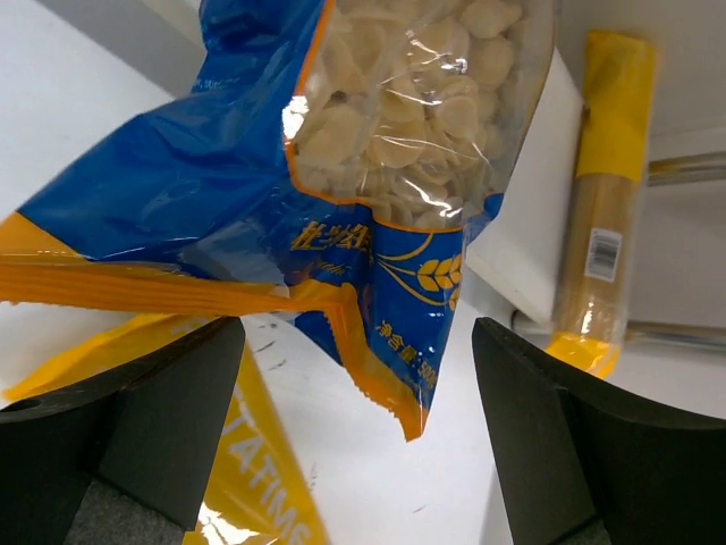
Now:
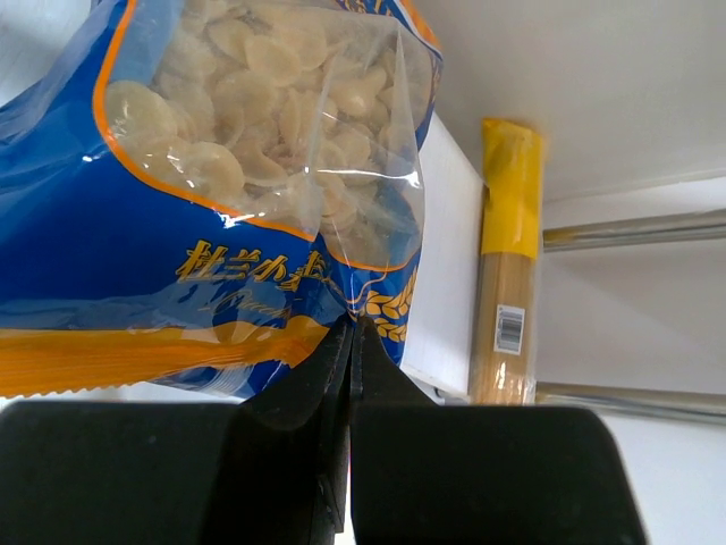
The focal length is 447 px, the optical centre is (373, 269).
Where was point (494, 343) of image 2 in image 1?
[585, 267]
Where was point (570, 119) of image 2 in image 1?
[695, 26]
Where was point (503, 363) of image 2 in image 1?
[593, 289]
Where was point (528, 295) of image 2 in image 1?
[626, 220]
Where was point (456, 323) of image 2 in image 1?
[545, 242]
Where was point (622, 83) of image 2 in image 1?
out of view
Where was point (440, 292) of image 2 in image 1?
[532, 205]
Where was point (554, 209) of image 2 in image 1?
[658, 143]
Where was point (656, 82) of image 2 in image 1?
out of view
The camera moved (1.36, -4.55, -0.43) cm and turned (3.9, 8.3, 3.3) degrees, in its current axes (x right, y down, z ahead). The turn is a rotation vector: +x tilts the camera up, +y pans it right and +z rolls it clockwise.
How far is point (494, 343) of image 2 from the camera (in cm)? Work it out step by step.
Same point in image 1: (585, 267)
Lens distortion: small
Without the rotation = (585, 267) rotated by (-3.9, -8.3, -3.3) degrees = (511, 287)
Disparity in y = 287 - 343 = -56 px
Pixels from centre = 287 - 269 = 18 px
Depth = (focal length * move down - pixels from centre * move ahead) / disparity = (447 * (-4.55) - 18 * (-0.43)) / (-56) = (-2033.85 - (-7.74)) / (-56) = -2026.11 / (-56) = 36.2 cm
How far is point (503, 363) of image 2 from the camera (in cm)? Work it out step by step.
Same point in image 1: (593, 289)
Lens distortion: small
Without the rotation = (593, 289) rotated by (-3.9, -8.3, -3.3) degrees = (520, 307)
Disparity in y = 307 - 363 = -56 px
Pixels from centre = 307 - 269 = 38 px
Depth = (focal length * move down - pixels from centre * move ahead) / disparity = (447 * (-4.55) - 38 * (-0.43)) / (-56) = (-2033.85 - (-16.34)) / (-56) = -2017.51 / (-56) = 36.0 cm
